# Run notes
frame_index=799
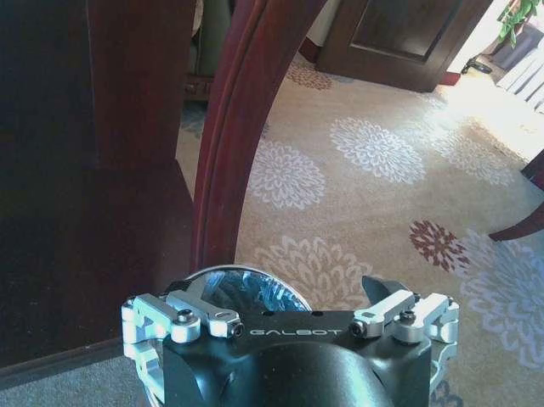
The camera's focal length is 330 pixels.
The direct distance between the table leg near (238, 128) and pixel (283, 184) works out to 656 millimetres.
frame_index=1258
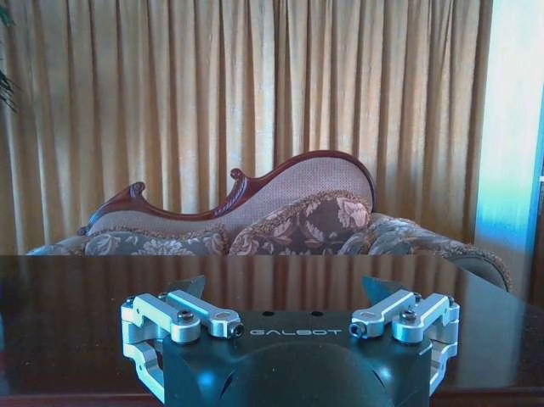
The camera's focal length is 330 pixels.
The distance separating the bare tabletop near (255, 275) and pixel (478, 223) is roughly 2019 millimetres.
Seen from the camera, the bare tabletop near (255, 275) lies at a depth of 624 millimetres.
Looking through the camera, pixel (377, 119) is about 2453 millimetres away.
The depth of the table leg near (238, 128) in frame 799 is 412 millimetres.
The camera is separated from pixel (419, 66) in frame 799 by 1973 millimetres.
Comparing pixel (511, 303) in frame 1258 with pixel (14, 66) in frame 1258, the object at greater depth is pixel (14, 66) in frame 1258.
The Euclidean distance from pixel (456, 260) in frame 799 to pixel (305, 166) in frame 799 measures 573 millimetres.
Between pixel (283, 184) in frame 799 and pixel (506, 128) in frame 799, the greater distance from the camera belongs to pixel (506, 128) in frame 799.
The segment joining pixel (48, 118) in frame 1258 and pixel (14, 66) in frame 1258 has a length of 394 millimetres.
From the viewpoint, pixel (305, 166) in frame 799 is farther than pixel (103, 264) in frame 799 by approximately 548 millimetres.
